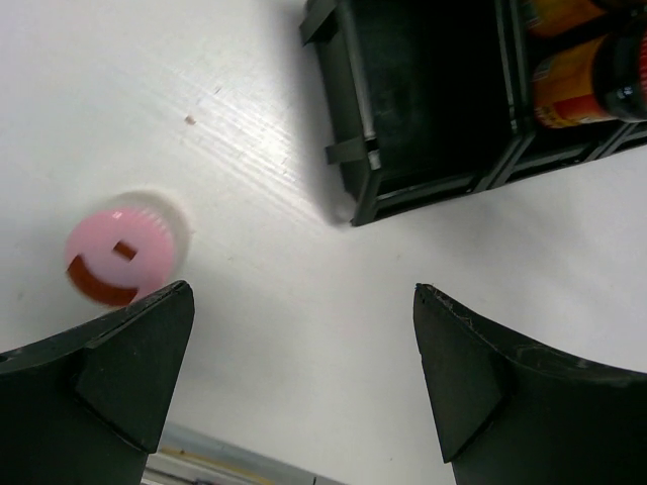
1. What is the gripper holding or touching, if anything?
Nothing
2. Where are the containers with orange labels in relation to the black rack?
The containers with orange labels are in the black rack.
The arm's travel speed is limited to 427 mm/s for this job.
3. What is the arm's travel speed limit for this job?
The arm's travel speed limit is 427 mm/s.
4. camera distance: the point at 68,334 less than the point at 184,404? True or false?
True.
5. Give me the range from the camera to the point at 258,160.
300 millimeters or so.
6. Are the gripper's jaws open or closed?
The gripper's jaws are open.
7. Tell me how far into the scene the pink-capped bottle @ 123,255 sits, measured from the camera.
Roughly 187 millimeters from the viewpoint.
